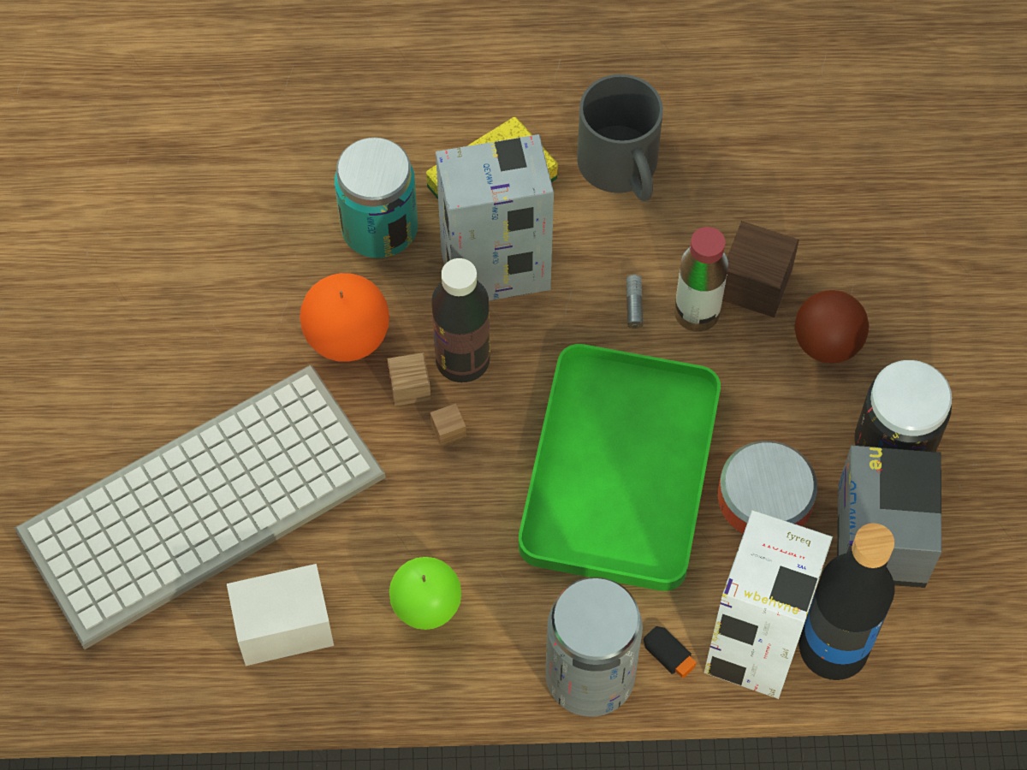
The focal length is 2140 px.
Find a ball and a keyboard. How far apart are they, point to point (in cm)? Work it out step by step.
Ball: at (831, 326), depth ≈ 190.7 cm
Keyboard: at (198, 505), depth ≈ 187.6 cm
Difference in the image plane ≈ 58.3 cm
Depth difference = 190.7 − 187.6 = 3.1 cm
Total distance = √(difference in the image plane² + depth difference²) = √(58.3² + 3.1²) = 58.4 cm
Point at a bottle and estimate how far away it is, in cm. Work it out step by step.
Position in the image: (460, 322)
Edge pixels: (433, 322), (489, 318)
Size in the image = √((489 − 433)² + (322 − 318)²) = 56 px
True size ≈ 4.9 cm
Distance = focal length × true size ÷ size in the image = 2140 × 4.9 ÷ 56 = 187.2 cm
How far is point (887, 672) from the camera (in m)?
1.824
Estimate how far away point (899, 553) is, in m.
1.798
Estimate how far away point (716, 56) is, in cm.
211.9
